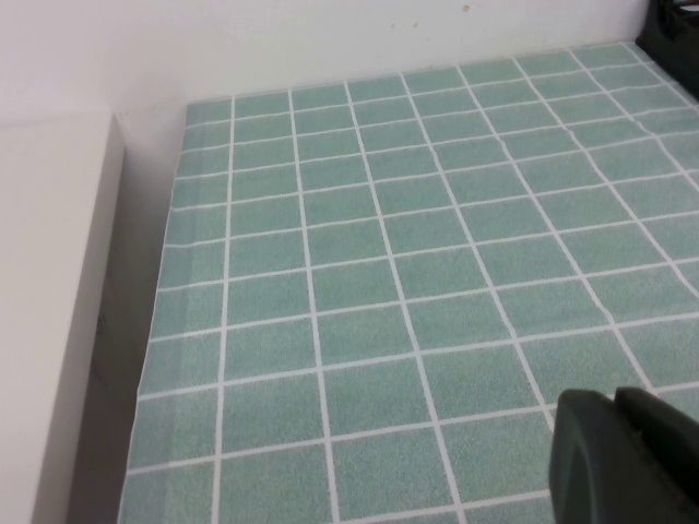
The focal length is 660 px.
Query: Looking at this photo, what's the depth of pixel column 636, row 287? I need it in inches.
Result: I'd say 13.8 in.
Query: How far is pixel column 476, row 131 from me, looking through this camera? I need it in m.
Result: Its depth is about 0.497 m.
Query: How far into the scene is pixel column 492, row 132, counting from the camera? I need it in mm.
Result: Estimated at 494 mm.
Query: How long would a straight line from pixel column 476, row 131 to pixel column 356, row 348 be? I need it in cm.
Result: roughly 23.3 cm
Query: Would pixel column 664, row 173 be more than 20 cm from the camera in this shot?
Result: yes
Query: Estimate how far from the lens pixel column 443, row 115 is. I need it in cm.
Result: Depth: 52.1 cm.
